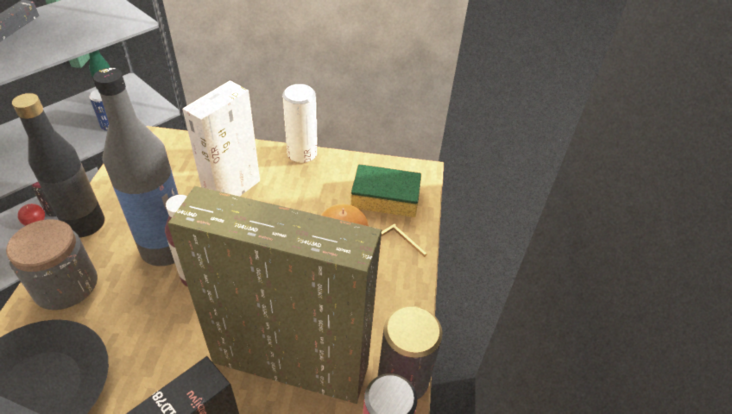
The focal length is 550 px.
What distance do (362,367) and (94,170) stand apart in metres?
1.773

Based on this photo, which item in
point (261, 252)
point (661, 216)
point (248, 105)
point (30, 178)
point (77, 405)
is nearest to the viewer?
point (261, 252)

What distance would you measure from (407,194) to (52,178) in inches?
20.08

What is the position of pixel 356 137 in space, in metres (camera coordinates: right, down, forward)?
(-0.024, -0.165, 1.310)

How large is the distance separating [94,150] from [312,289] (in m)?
1.411

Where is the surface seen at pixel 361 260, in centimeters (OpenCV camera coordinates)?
(-0.4, 4.8, 49.5)

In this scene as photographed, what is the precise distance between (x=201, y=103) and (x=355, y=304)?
1.366ft

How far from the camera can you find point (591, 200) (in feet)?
2.632

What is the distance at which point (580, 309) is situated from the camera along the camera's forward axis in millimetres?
791

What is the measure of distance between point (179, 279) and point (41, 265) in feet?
0.581

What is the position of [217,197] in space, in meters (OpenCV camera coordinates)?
(-0.145, -0.009, 0.540)

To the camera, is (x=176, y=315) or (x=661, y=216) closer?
(x=661, y=216)

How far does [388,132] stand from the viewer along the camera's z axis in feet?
4.219

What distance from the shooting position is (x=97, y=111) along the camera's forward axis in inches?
66.45

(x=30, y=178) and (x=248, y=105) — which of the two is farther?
(x=30, y=178)

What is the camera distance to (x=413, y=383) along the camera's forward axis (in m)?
0.644

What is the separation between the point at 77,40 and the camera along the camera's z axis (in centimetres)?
152.1

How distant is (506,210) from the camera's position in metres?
2.034

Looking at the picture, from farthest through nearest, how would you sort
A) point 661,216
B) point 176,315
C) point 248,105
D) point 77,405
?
1. point 248,105
2. point 176,315
3. point 77,405
4. point 661,216

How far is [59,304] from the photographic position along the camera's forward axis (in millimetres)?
740

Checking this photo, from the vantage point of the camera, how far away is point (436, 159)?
1.324 metres

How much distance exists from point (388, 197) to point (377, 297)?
0.552 feet

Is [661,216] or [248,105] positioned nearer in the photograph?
[661,216]
